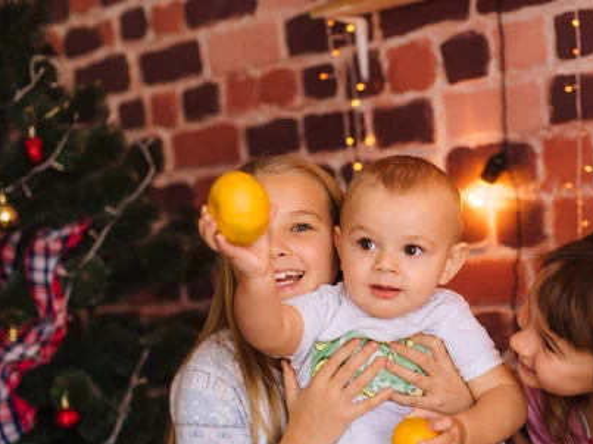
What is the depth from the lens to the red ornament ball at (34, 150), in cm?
217.2
